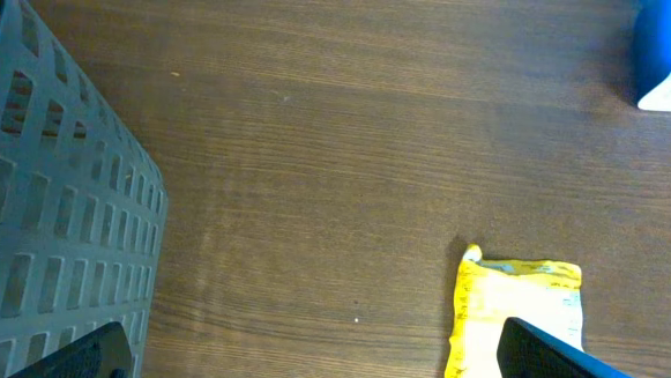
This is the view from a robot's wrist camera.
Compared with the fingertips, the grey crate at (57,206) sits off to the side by 135 mm left.
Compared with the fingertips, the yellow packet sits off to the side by 176 mm right.
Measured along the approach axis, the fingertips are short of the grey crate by 104 mm.
